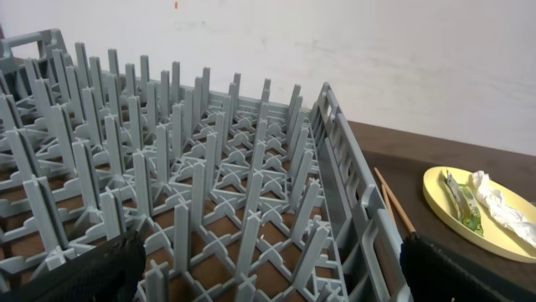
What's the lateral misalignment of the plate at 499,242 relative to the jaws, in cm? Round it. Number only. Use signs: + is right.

31

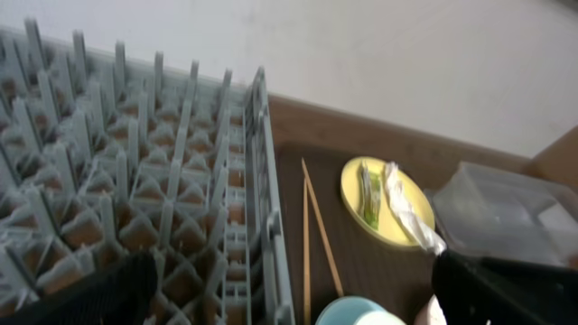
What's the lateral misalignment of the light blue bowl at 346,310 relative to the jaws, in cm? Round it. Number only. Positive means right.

6

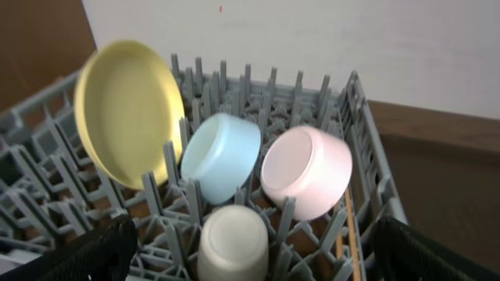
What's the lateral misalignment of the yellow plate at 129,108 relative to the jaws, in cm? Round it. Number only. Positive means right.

-16

